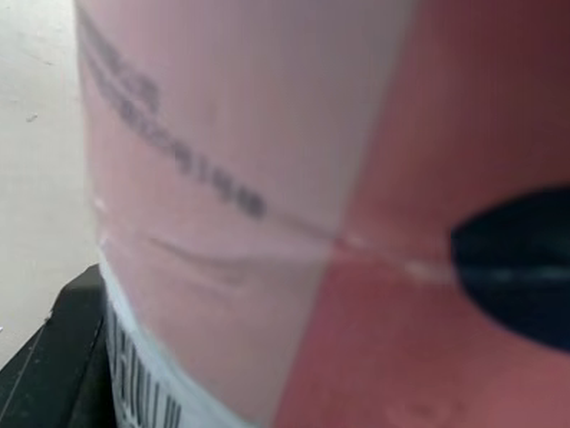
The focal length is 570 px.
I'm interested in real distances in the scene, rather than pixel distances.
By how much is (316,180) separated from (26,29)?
6.07 inches

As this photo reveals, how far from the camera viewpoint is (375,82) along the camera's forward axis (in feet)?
0.148

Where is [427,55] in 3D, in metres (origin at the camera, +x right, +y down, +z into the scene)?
(0.011, -0.012, 0.044)

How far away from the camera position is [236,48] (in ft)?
0.157

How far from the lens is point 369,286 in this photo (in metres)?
0.049

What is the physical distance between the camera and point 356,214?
0.159ft

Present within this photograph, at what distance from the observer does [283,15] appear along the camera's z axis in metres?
0.046

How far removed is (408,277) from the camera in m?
0.049

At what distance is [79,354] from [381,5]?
49 mm

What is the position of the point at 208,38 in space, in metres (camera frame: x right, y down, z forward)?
(-0.007, -0.015, 0.049)

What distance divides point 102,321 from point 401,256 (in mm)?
38

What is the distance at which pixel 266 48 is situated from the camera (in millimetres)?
47

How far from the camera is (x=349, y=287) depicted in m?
0.050

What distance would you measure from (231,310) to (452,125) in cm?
2.6

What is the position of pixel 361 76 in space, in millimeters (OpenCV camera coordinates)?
(6, -11, 45)

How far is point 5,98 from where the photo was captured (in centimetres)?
14.5

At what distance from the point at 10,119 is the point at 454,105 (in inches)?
4.96
